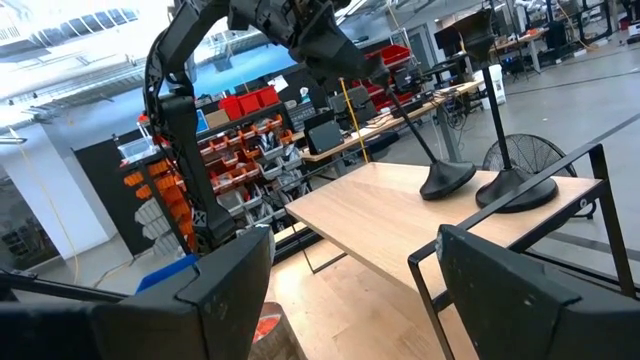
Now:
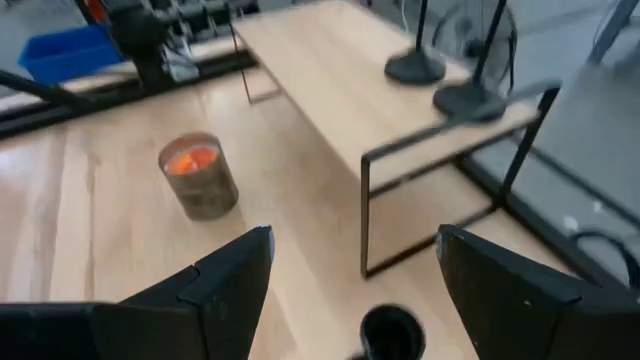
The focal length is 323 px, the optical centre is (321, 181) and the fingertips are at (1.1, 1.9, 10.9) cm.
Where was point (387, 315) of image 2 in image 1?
out of view
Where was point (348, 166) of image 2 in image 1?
[404, 283]
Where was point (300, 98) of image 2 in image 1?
[345, 239]
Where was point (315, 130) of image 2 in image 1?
[365, 261]
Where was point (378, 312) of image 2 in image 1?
out of view
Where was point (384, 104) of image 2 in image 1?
[427, 221]
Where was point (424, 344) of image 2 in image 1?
out of view
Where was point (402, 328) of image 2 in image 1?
out of view
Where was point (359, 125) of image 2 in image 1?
[406, 244]
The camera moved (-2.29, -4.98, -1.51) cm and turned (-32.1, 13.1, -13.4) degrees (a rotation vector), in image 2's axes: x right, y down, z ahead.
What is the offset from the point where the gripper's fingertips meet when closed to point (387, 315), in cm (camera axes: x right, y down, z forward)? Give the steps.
In image 1: out of view, so can't triangulate
Estimated depth ≈ 17.4 cm
Right of the camera = (x − centre x) × depth ÷ focal length = (387 − 321) × 17.4 ÷ 323 = 3.6 cm
Down from the camera = (y − centre y) × depth ÷ focal length = (315 − 181) × 17.4 ÷ 323 = 7.2 cm
From the fingertips = (right, down, depth) − fingertips = (3.6, 7.2, 17.4) − (1.1, 1.9, 10.9) = (2.5, 5.3, 6.5) cm
Between the fingers? no
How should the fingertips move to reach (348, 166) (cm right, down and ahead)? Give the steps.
In image 1: (404, 283)
Lens distortion: small
Without the rotation = (404, 283) rotated by (32.1, -13.1, 13.4) degrees = (323, 105)
Parallax in y = 105 − 166 = -61 px
Pixels from centre = 105 − 181 = -76 px
Depth = (focal length × move down − pixels from centre × move ahead) ÷ parallax = (323 × (-4.98) − (-76) × (-1.51)) ÷ (-61) = (-1608.54 − 114.76) ÷ (-61) = -1723.3 ÷ (-61) = 28.3 cm
Right of the camera = (x − centre x) × depth ÷ focal length = (348 − 321) × 28.3 ÷ 323 = 2.4 cm
Down from the camera = (y − centre y) × depth ÷ focal length = (166 − 181) × 28.3 ÷ 323 = -1.3 cm
From the fingertips = (right, down, depth) − fingertips = (2.4, -1.3, 28.3) − (1.1, 1.9, 10.9) = (1.3, -3.2, 17.4) cm
Between the fingers? no
